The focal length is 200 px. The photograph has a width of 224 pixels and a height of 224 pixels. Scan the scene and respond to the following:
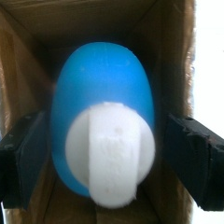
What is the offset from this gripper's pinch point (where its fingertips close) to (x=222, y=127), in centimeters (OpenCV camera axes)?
(15.1, 1.3, 17.6)

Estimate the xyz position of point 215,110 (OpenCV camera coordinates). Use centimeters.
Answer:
(13.5, -0.2, 28.6)

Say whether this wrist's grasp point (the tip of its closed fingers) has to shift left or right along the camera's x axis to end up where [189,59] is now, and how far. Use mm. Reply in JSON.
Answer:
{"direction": "right", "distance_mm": 43}

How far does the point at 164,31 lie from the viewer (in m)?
0.122

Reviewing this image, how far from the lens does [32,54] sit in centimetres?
15.4

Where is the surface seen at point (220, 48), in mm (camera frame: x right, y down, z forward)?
(137, -81, 278)

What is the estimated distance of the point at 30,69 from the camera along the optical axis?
0.139 m

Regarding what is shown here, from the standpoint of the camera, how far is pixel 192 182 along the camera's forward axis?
79 mm

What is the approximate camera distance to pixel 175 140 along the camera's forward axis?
8.7 centimetres

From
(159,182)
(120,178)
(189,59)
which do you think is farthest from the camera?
(159,182)

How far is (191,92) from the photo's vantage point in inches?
3.91

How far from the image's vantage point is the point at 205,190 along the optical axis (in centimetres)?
7.3

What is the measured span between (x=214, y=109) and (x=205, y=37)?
3.67 inches

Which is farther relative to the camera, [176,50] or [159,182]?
[159,182]

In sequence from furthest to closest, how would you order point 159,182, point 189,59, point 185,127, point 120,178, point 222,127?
point 222,127, point 159,182, point 189,59, point 185,127, point 120,178

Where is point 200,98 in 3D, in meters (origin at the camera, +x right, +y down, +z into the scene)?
(0.114, -0.018, 0.282)

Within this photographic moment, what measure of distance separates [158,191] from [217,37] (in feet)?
0.731

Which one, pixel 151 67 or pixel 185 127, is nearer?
pixel 185 127

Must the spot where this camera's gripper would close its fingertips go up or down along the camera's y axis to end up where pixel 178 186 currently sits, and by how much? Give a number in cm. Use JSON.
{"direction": "down", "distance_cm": 2.7}

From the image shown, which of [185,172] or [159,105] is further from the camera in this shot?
[159,105]

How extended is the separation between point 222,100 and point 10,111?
0.903 feet

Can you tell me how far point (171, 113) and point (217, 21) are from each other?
23.2 centimetres

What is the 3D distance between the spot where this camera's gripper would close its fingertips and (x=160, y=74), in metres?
0.049

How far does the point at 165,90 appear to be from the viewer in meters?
0.117

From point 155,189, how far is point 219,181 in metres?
0.083

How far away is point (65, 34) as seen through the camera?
17.4 centimetres

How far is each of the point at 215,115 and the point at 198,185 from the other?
0.237 m
